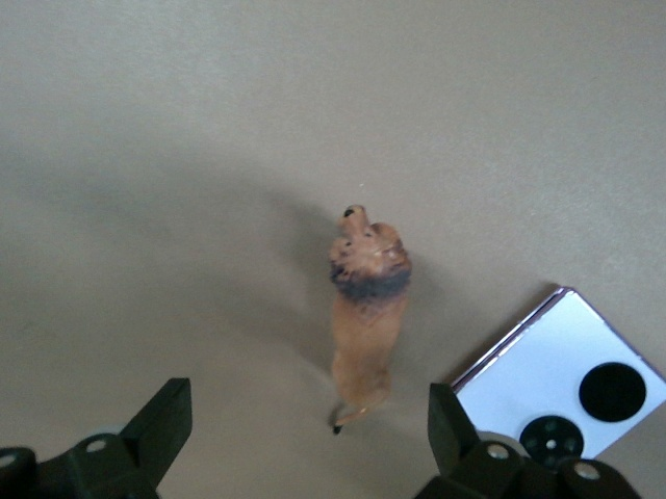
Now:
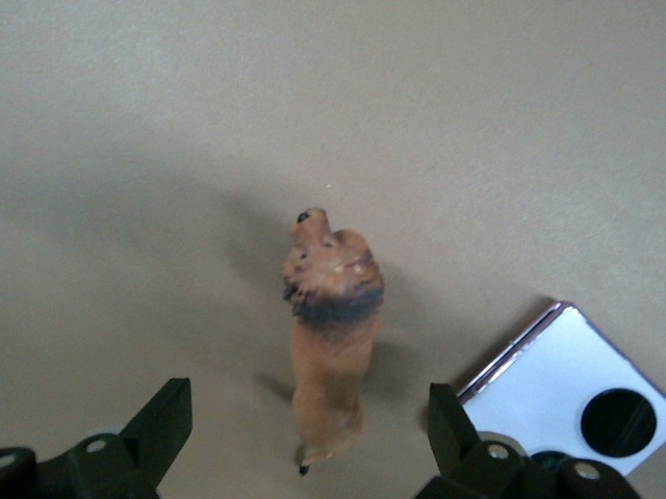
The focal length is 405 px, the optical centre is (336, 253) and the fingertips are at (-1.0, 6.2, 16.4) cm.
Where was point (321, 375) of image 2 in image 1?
[358, 343]
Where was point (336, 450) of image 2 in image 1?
[369, 407]
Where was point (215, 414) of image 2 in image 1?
[261, 380]
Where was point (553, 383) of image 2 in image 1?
[554, 356]
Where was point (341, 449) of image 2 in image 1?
[373, 406]
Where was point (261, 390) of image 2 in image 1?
[301, 359]
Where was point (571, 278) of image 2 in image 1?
[574, 266]
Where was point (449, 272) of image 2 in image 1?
[465, 260]
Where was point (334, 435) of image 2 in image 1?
[367, 393]
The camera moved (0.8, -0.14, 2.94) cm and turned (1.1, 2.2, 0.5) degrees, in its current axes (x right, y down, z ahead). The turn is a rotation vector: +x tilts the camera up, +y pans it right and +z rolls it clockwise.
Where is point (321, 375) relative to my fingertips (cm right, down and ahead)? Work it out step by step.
In image 1: (358, 343)
Lens distortion: small
Corrected for the turn = (358, 343) rotated by (-1.1, -2.2, -0.5) degrees = (343, 351)
Shift in y = 351 - 375 = -24 px
Pixels from centre = 351 - 253 = 98 px
Depth = (focal length * move down - pixels from centre * move ahead) / shift = (405 * (-0.14) - 98 * 2.94) / (-24) = (-56.7 - 288.12) / (-24) = -344.82 / (-24) = 14.4 cm
Right of the camera = (x - centre x) * depth / focal length = (321 - 336) * 14.4 / 405 = -0.5 cm
Down from the camera = (y - centre y) * depth / focal length = (375 - 253) * 14.4 / 405 = 4.3 cm
From the fingertips = (right, down, depth) - fingertips = (-0.5, 4.3, 14.4) - (-1.0, 6.2, 16.4) = (0.5, -1.9, -2.0) cm
Would closing now pinch that exact spot? no
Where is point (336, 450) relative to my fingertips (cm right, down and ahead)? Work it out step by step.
In image 1: (369, 407)
Lens distortion: small
Corrected for the turn = (369, 407) rotated by (-1.1, -2.2, -0.5) degrees = (355, 415)
Shift in y = 415 - 450 = -35 px
Pixels from centre = 415 - 253 = 162 px
Depth = (focal length * move down - pixels from centre * move ahead) / shift = (405 * (-0.14) - 162 * 2.94) / (-35) = (-56.7 - 476.28) / (-35) = -532.98 / (-35) = 15.2 cm
Right of the camera = (x - centre x) * depth / focal length = (336 - 336) * 15.2 / 405 = 0.0 cm
Down from the camera = (y - centre y) * depth / focal length = (450 - 253) * 15.2 / 405 = 7.4 cm
From the fingertips = (right, down, depth) - fingertips = (0.0, 7.4, 15.2) - (-1.0, 6.2, 16.4) = (1.0, 1.2, -1.2) cm
Would closing now pinch that exact spot? maybe
